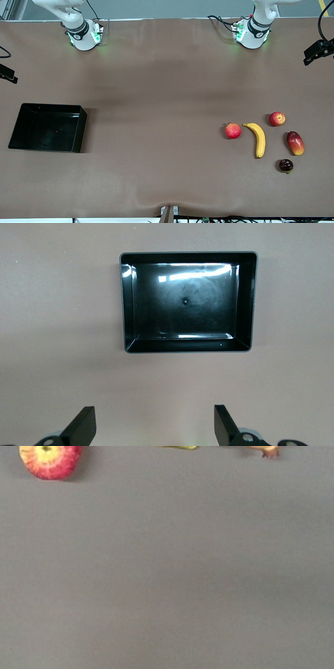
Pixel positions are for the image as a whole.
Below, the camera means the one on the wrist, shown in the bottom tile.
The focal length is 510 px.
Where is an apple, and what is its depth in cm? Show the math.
Position in the image: (49, 448)
Edge pixels: (18, 449), (81, 449)
Size in the image = 81 - 18 = 63 px
Physical size ~ 7.1 cm
Distance = focal length * physical size / size in the image = 510 * 7.1 / 63 = 57.5 cm
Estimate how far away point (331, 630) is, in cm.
65.9
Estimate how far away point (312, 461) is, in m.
0.614
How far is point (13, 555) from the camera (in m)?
0.667
